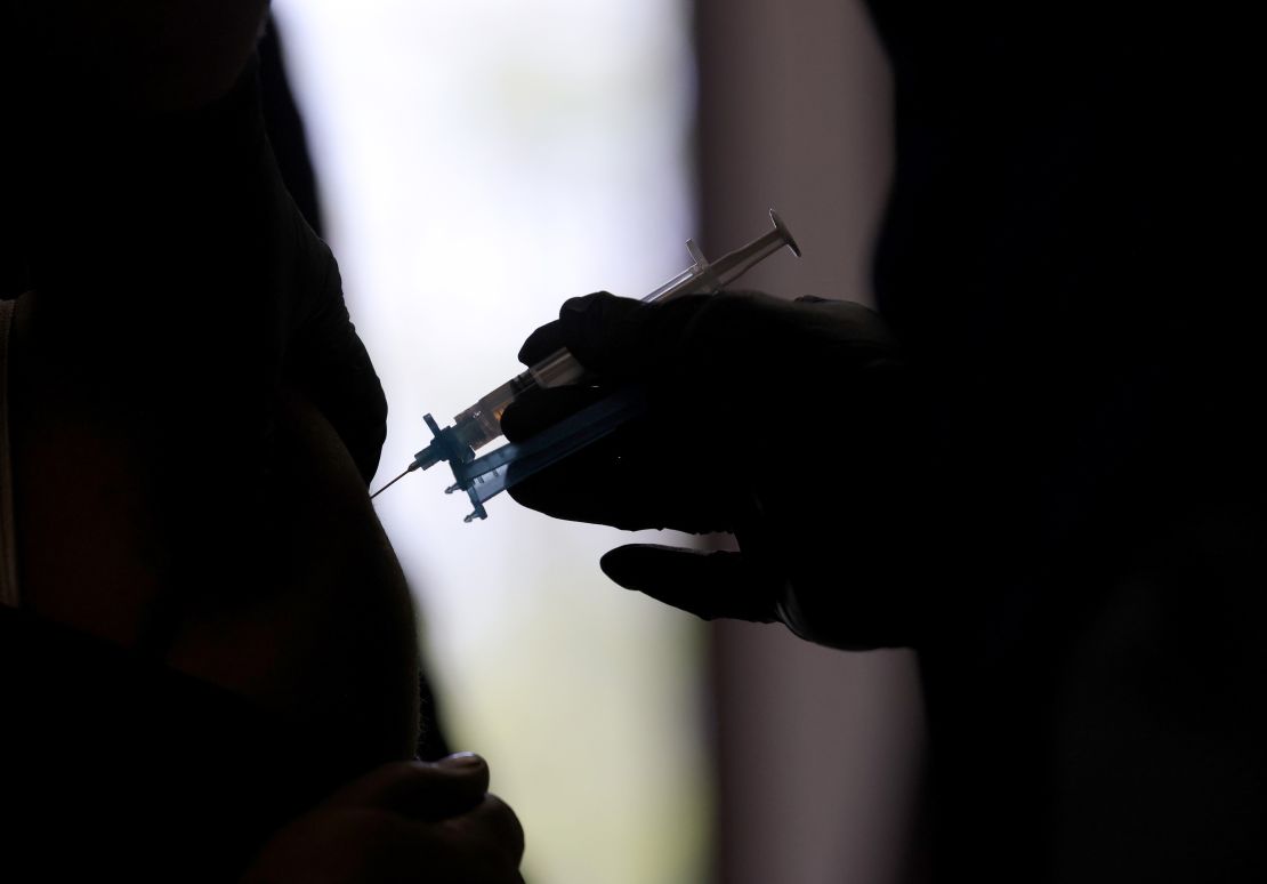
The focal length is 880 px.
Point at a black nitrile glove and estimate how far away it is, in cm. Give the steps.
Location: (745, 457)
Edge pixels: (537, 331), (912, 575)
Size in pixels = √((912 - 537)² + (575 - 331)²) = 447 px
Real size ≈ 11.9 cm
Distance = focal length × real size / size in pixels = 880 × 11.9 / 447 = 23.4 cm
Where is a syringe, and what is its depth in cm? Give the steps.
Location: (566, 374)
Edge pixels: (372, 495), (787, 228)
Size in pixels = √((787 - 372)² + (495 - 228)²) = 493 px
Real size ≈ 14.2 cm
Distance = focal length × real size / size in pixels = 880 × 14.2 / 493 = 25.3 cm
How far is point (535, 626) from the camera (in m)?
0.36
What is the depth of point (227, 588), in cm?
19.6
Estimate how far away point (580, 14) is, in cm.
32.7
